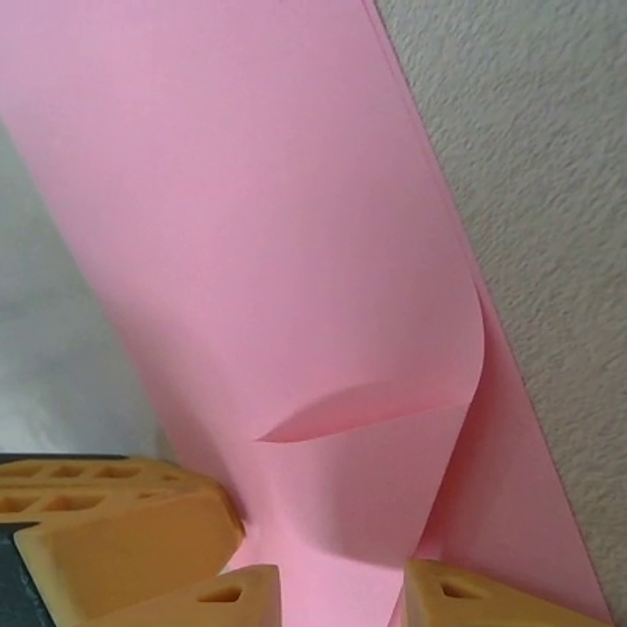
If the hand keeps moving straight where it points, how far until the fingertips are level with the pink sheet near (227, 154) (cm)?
2.7 cm

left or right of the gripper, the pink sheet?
Left

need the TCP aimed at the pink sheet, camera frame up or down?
Up

